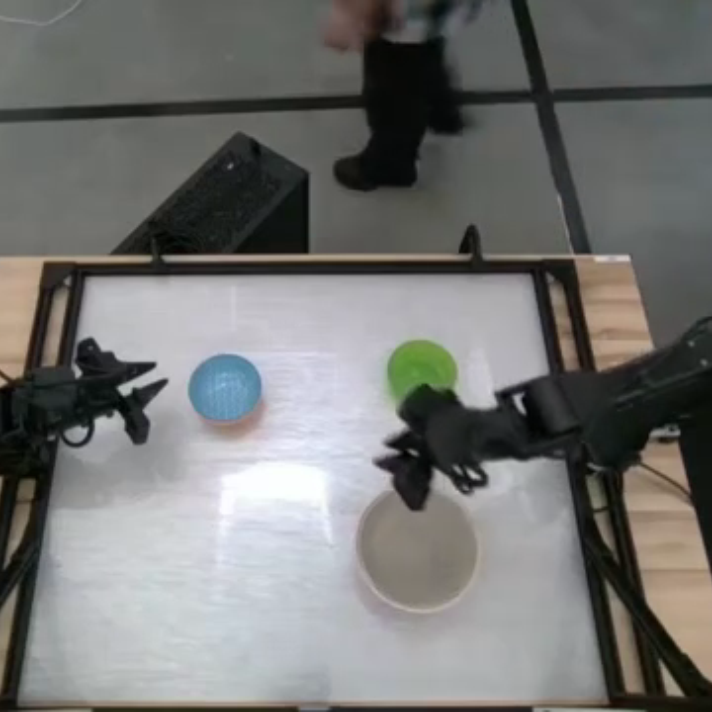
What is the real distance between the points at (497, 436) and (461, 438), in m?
0.041
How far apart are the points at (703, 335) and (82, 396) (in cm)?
78.7
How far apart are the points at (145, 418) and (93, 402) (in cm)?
7.7
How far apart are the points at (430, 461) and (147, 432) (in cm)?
41.4
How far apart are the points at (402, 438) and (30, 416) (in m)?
0.506
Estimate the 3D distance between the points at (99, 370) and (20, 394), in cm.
10.9
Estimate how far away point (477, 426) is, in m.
0.657
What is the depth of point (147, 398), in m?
0.987
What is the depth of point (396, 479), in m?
0.740
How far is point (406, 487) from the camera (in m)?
0.735
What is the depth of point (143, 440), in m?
0.939
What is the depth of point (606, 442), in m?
0.888
